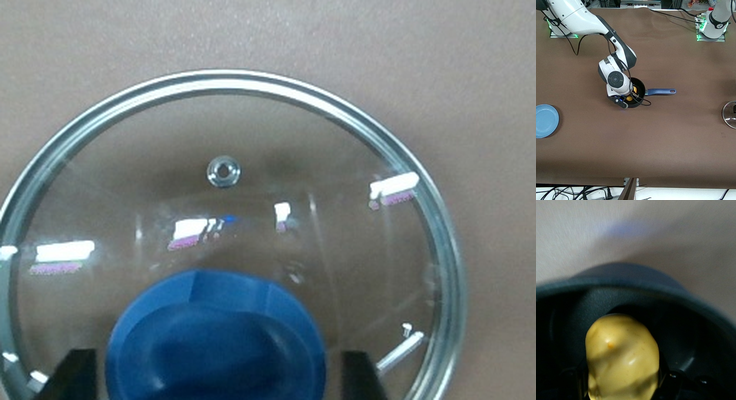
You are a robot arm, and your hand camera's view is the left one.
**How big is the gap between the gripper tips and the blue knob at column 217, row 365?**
3 millimeters, roughly.

